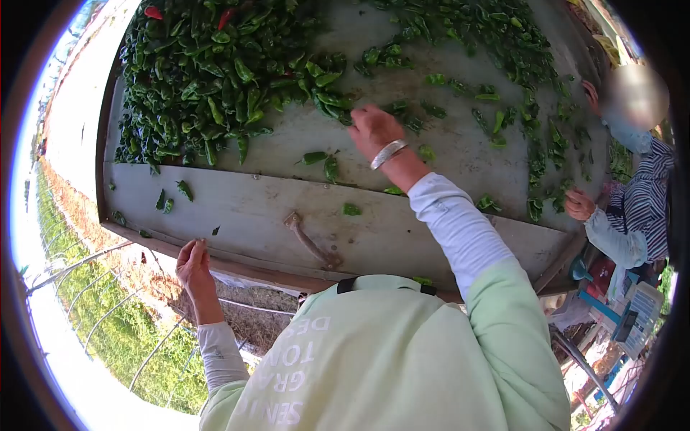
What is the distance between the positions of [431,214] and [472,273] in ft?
0.316

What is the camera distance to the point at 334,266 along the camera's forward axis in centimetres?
47.5

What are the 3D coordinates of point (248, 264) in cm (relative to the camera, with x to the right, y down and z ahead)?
(-23.0, 11.1, 47.2)

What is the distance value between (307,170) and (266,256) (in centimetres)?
21.2

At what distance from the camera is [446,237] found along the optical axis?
0.262 m

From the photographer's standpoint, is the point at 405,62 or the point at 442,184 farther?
the point at 405,62

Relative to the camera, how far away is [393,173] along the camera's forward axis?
0.311 metres

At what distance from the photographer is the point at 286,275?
48.1 cm

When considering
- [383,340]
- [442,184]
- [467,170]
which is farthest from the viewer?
[467,170]

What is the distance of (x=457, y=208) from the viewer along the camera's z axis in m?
0.259

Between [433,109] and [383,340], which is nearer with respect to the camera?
[383,340]

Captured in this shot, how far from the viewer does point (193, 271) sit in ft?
1.024

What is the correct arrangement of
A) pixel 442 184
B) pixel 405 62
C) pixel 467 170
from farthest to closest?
pixel 467 170
pixel 405 62
pixel 442 184

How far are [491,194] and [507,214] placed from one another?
0.273 ft

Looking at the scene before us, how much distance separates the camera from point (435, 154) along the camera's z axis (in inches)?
16.14

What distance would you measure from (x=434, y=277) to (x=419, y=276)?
3.6 centimetres

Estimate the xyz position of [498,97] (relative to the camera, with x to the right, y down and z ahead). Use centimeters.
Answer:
(34.0, -26.7, 35.1)

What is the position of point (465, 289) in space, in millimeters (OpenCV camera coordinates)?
(158, 97, 251)

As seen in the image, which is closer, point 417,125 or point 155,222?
point 417,125

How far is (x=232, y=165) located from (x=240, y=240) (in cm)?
16.8

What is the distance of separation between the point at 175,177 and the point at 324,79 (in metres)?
0.417

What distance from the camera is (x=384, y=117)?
12.17 inches

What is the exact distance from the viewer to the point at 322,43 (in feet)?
1.134
